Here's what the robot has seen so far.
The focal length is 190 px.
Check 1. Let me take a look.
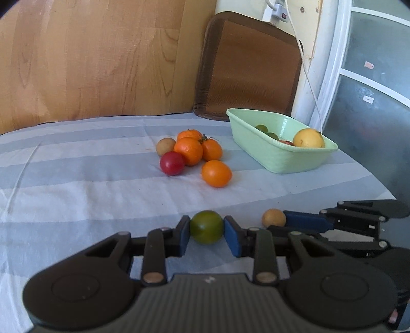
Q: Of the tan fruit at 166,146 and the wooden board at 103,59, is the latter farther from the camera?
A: Yes.
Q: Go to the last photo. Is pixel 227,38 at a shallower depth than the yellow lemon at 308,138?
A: No.
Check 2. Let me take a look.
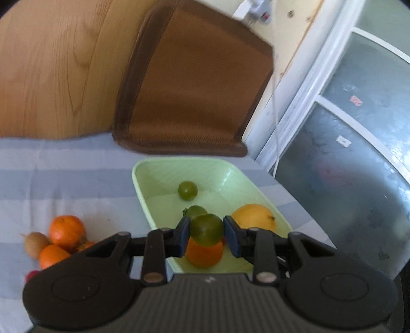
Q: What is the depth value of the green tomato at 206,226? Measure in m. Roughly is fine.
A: Depth: 0.14 meters.
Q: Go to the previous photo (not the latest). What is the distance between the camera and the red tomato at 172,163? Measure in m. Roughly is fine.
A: Roughly 0.21 meters from the viewpoint.
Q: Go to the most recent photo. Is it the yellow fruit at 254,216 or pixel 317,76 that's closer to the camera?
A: Should be the yellow fruit at 254,216.
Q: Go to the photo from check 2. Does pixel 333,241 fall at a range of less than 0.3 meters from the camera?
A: No.
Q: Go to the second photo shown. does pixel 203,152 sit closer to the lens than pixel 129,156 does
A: No.
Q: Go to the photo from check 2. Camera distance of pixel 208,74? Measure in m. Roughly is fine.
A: Roughly 0.36 meters.
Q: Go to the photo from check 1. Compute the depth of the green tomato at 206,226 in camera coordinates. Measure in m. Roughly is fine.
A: 0.14 meters or so.
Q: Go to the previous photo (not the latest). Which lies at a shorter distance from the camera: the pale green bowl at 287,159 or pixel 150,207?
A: The nearer one is pixel 150,207.
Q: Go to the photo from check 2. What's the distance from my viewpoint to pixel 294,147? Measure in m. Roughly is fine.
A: Approximately 0.52 meters.
